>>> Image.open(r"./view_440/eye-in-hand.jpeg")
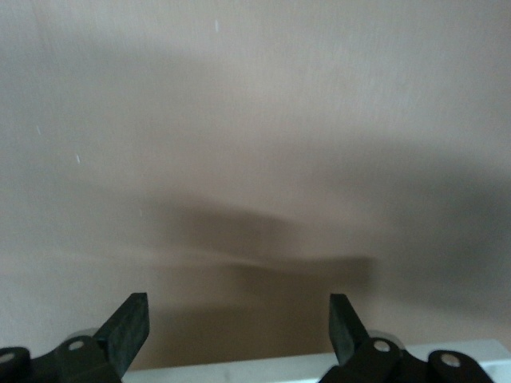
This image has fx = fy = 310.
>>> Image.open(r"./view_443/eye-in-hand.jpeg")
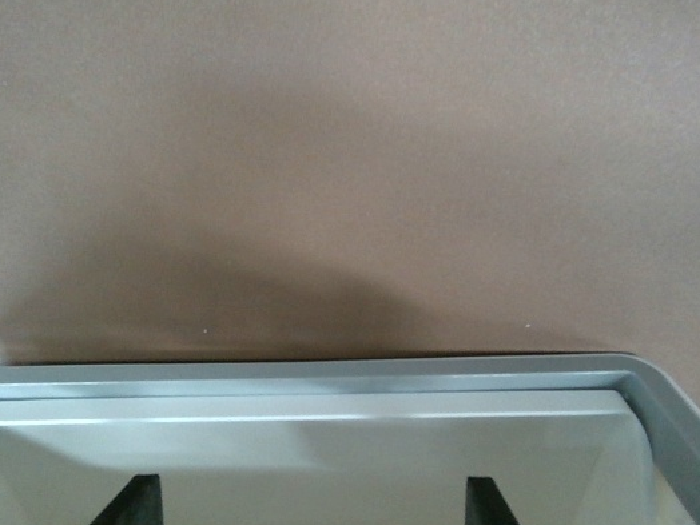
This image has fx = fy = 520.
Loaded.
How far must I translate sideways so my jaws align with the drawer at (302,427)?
Roughly 0.5 cm to the left.
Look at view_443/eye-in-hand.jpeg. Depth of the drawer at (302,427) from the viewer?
About 18.7 cm from the camera.
